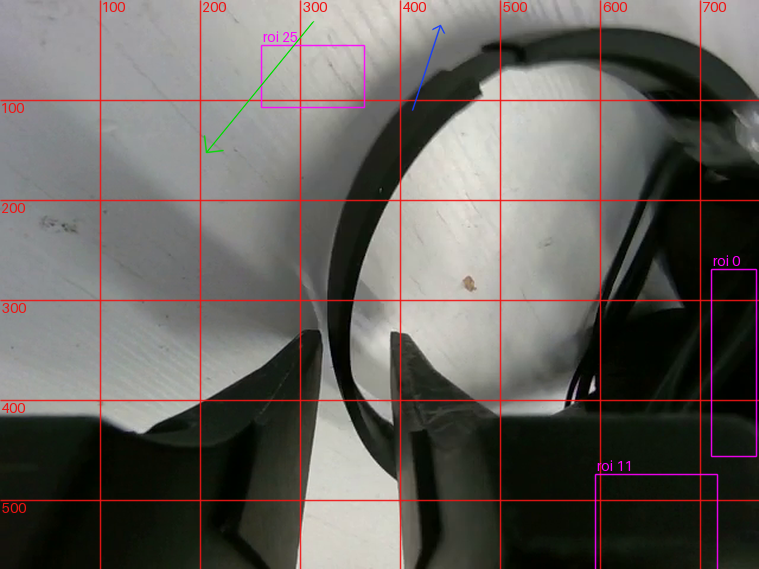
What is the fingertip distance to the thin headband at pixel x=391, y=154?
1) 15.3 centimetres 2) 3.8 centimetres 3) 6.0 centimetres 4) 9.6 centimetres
3

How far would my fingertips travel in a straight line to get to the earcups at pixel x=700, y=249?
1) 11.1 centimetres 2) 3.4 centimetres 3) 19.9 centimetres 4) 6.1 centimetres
1

